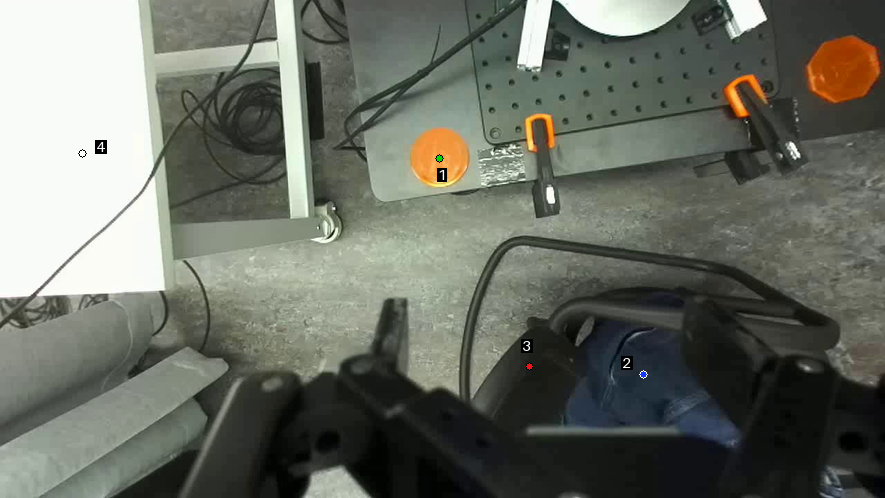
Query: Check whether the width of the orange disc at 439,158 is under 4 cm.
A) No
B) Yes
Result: A) No
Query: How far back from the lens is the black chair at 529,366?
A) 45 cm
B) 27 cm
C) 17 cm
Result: A) 45 cm
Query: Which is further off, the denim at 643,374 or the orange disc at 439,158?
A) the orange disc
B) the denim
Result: B) the denim
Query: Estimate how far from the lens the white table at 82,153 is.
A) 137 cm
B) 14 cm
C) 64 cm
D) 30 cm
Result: C) 64 cm
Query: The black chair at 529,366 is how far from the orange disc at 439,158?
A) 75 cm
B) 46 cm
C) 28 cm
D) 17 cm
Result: C) 28 cm
